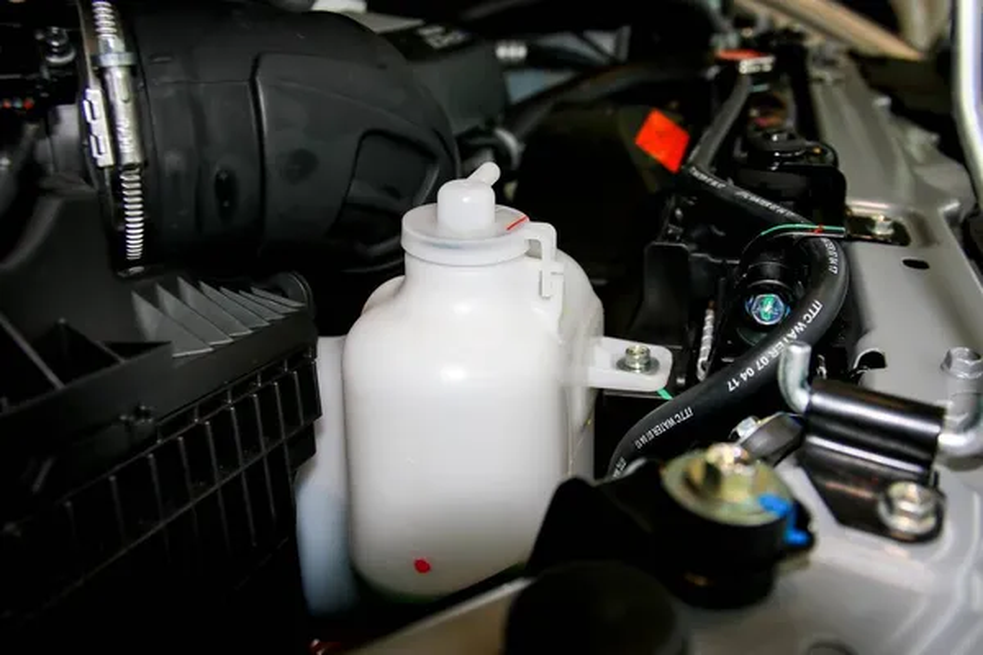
* **the coolant tank cap at (474, 226) estimated length:** 62 millimeters
